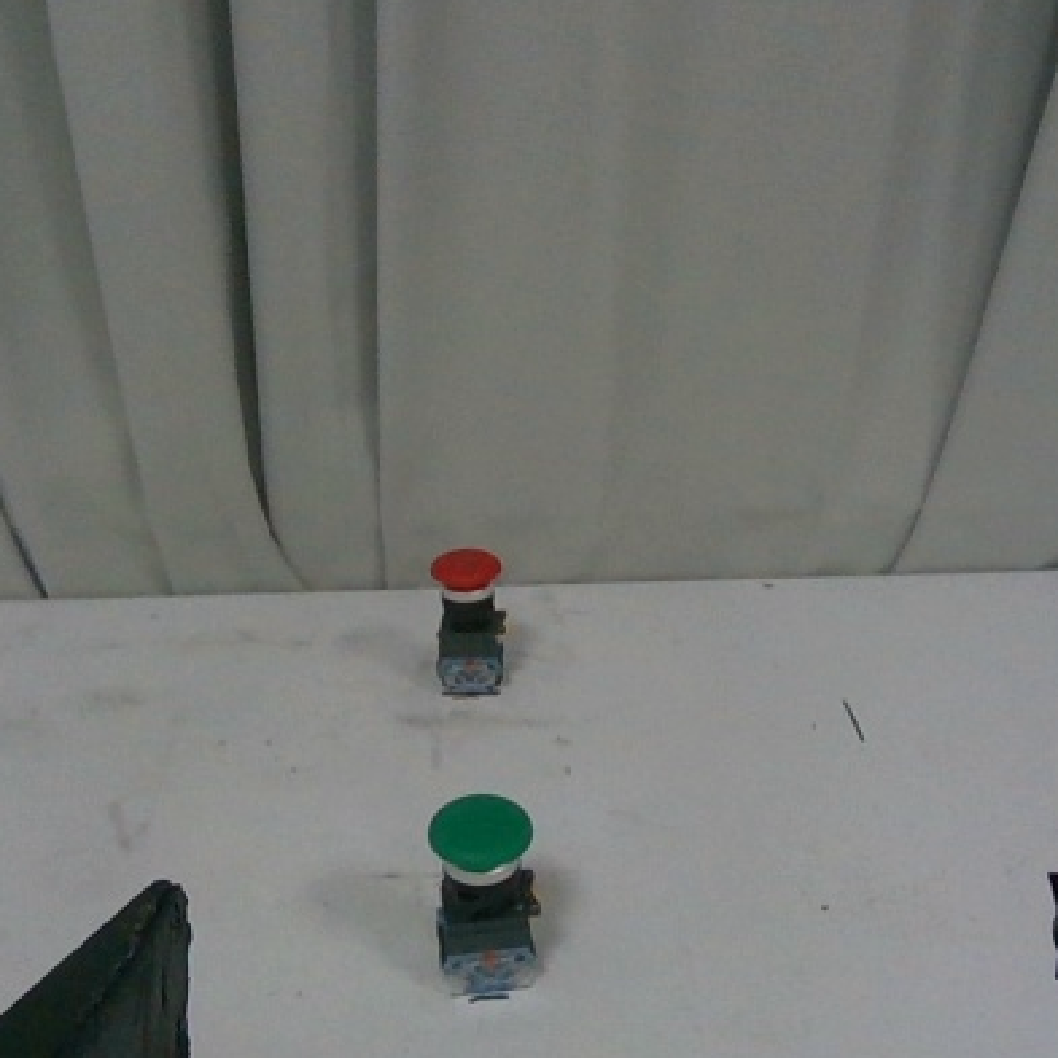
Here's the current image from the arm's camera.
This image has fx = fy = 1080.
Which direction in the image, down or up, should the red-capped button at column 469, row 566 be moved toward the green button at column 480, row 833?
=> down
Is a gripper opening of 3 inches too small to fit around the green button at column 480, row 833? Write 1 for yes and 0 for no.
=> 0
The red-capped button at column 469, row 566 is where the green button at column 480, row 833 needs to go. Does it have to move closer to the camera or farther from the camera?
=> farther
